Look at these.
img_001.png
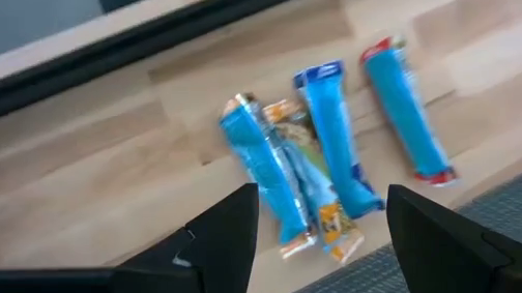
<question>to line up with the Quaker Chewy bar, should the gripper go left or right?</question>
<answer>Right</answer>
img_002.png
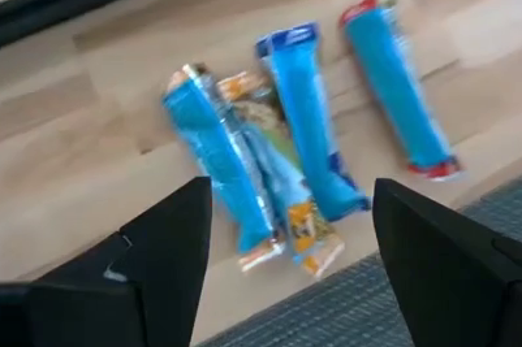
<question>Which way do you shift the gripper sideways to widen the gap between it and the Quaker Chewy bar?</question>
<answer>Left</answer>
